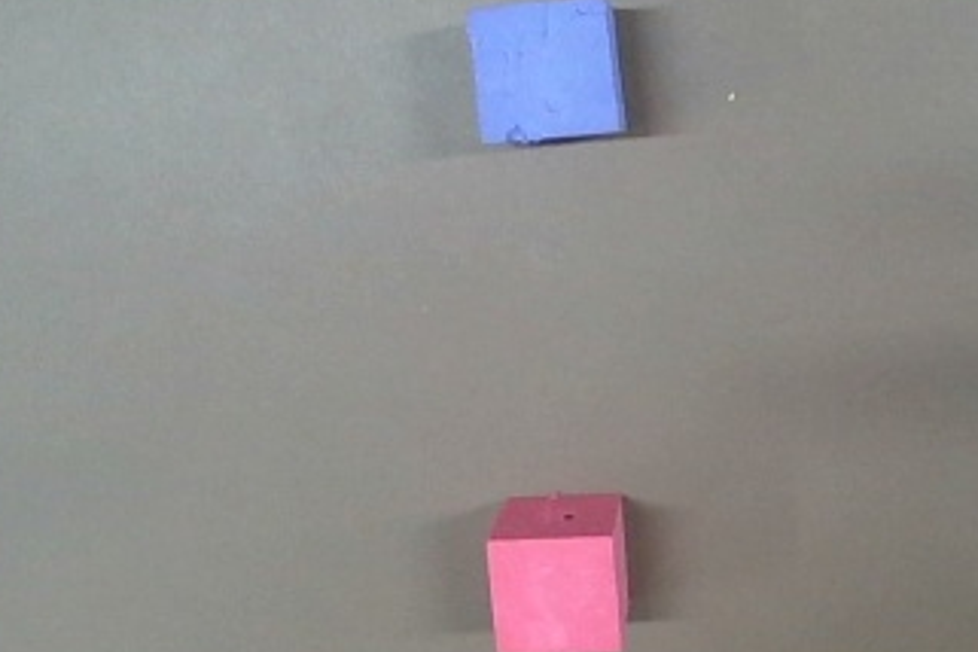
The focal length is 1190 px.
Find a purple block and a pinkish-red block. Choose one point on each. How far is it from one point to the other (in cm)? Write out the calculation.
Purple block: pixel (546, 53), depth ≈ 51.3 cm
Pinkish-red block: pixel (559, 583), depth ≈ 55.2 cm
Difference in the image plane ≈ 23.9 cm
Depth difference = 55.2 − 51.3 = 3.9 cm
Total distance = √(difference in the image plane² + depth difference²) = √(23.9² + 3.9²) = 24.2 cm
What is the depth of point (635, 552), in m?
0.610
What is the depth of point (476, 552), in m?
0.613
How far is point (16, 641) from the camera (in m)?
0.629
